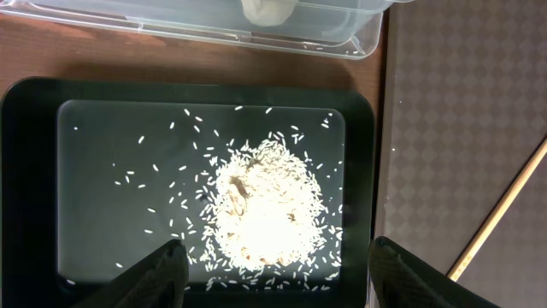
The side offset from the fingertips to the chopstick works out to 7 inches right.
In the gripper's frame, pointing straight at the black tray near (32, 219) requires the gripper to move down.
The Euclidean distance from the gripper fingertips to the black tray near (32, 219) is 9 inches.
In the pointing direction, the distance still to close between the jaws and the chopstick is 5 inches.
